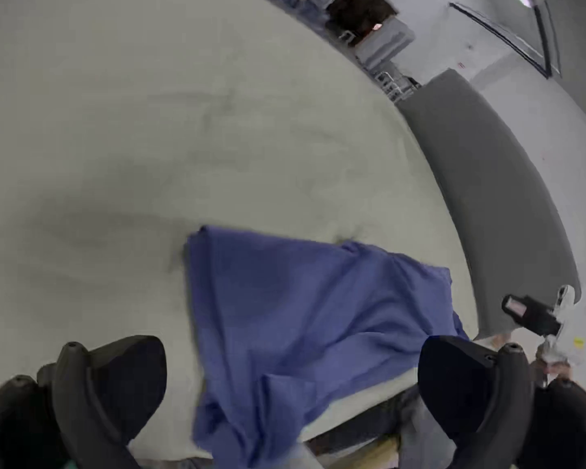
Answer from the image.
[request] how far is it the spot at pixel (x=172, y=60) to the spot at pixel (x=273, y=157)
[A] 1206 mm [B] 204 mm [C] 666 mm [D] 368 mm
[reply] [B] 204 mm
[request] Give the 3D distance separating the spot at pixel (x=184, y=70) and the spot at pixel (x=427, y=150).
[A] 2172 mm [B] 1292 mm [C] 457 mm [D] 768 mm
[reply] [B] 1292 mm
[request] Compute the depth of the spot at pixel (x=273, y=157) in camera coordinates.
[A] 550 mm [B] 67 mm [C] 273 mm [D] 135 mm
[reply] [C] 273 mm
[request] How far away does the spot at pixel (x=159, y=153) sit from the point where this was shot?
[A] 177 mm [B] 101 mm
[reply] [A] 177 mm
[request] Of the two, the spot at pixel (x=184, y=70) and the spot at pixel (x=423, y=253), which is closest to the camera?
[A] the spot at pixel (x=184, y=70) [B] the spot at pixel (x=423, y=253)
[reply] [A] the spot at pixel (x=184, y=70)
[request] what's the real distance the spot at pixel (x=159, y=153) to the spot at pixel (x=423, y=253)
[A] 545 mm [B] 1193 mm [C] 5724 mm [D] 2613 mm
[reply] [A] 545 mm
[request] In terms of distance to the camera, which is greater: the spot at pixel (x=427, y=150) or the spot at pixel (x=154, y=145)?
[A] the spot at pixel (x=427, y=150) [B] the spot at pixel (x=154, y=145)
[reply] [A] the spot at pixel (x=427, y=150)
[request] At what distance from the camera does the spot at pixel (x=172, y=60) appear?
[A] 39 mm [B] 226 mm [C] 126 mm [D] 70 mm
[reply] [B] 226 mm
